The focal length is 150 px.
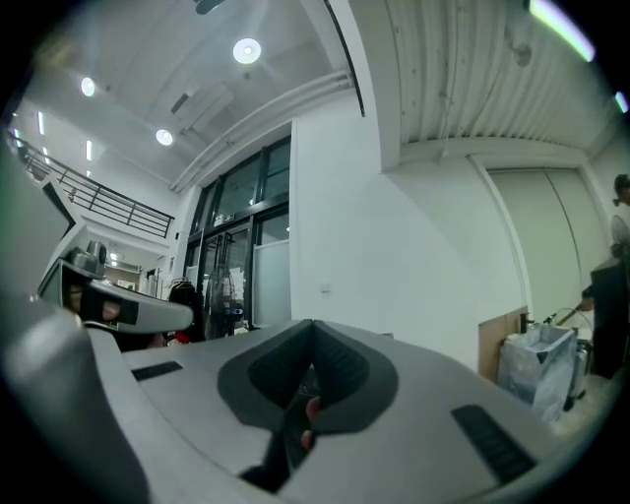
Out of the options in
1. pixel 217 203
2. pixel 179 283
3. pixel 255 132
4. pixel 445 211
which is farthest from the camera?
pixel 217 203

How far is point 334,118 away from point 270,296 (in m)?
3.02

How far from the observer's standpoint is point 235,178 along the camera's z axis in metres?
3.40

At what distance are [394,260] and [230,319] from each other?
1.44 meters

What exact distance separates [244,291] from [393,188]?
239.0 cm

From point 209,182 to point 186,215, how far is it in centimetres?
123.4

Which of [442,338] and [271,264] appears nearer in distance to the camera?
[442,338]

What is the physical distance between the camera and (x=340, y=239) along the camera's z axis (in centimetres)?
144.6

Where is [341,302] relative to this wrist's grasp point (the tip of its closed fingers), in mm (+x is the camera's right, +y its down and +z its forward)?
(237, 449, 1178)

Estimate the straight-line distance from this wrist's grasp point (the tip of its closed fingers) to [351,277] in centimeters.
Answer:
126.7

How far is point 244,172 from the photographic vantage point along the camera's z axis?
3296mm

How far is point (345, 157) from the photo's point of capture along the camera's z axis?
1.70m

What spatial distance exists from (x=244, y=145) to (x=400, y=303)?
429.8 centimetres

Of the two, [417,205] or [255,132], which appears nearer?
[417,205]

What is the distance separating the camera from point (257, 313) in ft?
6.56

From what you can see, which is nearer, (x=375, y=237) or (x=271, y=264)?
(x=375, y=237)

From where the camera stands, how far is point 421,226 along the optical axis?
116.4cm

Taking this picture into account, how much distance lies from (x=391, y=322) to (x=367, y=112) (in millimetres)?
1914

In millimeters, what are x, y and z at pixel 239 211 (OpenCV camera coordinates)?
(-1458, -693, 2631)

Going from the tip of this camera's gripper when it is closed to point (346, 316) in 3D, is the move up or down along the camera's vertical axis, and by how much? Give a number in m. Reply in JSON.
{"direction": "down", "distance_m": 0.562}

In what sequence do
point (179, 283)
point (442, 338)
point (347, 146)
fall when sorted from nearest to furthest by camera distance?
point (442, 338) → point (347, 146) → point (179, 283)

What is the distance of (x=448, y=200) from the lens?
1.11 m

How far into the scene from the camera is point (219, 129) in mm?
2890

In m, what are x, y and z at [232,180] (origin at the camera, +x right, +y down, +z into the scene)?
(-2.191, -1.763, 3.445)

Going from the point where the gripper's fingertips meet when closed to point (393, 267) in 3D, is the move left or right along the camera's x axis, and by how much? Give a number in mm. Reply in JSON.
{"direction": "right", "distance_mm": 673}

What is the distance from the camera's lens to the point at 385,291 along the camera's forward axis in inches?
45.65

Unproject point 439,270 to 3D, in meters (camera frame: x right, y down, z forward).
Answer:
(1.029, 0.192, 1.018)
